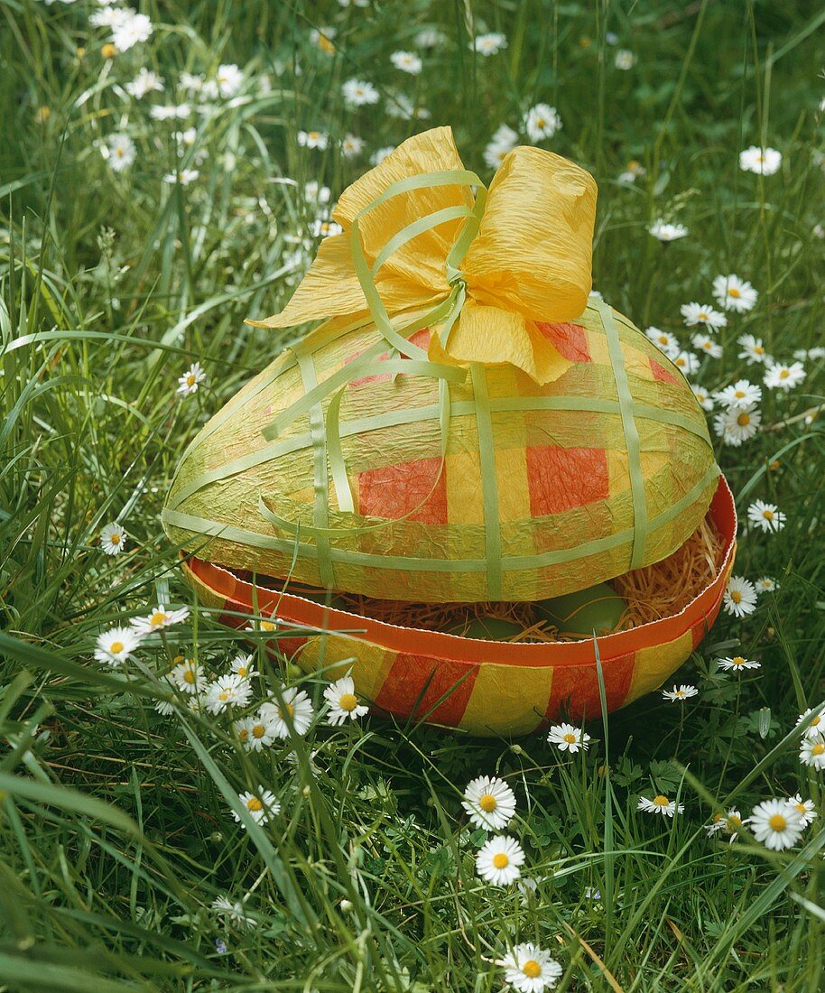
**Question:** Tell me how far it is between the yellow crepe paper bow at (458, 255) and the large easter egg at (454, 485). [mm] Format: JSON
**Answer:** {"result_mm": 108}

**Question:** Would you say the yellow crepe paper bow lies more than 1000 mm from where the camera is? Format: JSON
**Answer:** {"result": false}

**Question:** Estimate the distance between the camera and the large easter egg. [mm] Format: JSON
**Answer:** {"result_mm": 716}

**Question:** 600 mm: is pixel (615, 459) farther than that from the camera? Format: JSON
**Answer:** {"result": true}

